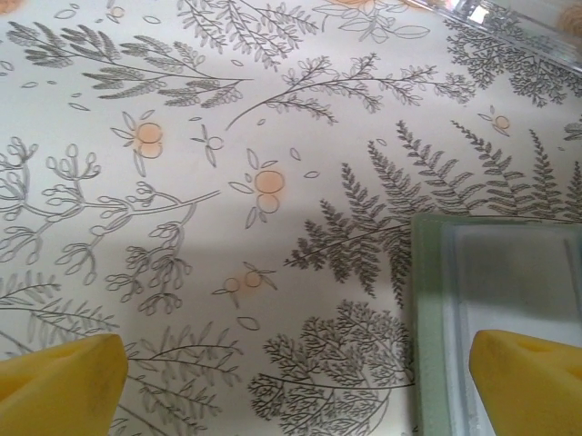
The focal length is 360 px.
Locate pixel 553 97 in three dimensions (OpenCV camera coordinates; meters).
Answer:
(0.141, -0.066, 0.190)

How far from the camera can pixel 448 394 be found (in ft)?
0.47

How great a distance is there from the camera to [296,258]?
151 mm

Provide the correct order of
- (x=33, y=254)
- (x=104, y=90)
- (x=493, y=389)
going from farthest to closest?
(x=104, y=90) > (x=33, y=254) > (x=493, y=389)

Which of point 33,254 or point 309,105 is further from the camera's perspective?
point 309,105

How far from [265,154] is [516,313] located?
13.0 cm

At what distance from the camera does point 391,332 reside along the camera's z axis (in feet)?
0.49

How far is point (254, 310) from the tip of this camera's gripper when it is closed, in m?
0.05

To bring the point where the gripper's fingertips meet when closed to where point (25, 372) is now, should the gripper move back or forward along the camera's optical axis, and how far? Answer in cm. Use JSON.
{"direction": "back", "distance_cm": 2.3}

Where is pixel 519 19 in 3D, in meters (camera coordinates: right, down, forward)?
(0.129, -0.114, 0.201)

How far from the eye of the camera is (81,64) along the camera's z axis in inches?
6.38

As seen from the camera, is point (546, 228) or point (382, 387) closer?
point (382, 387)

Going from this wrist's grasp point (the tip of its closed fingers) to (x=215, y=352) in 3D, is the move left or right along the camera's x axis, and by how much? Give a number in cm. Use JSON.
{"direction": "left", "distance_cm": 3.2}

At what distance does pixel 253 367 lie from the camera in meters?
0.14

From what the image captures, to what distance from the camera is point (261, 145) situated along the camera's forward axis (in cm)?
16.3

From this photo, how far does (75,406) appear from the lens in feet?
0.24

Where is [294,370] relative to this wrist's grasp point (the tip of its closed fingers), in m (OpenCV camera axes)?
(-0.002, 0.026, 0.046)

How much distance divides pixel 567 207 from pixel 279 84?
155 millimetres

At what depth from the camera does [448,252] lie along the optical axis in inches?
6.18

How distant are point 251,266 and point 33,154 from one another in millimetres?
104

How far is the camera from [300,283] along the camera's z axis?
14.9 cm

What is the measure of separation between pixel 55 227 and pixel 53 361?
86 millimetres

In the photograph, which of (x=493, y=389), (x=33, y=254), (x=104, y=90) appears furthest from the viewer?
(x=104, y=90)

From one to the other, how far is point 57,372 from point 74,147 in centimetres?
11.3

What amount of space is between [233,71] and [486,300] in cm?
15.7

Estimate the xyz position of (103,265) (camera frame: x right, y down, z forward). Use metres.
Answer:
(-0.077, 0.019, 0.141)
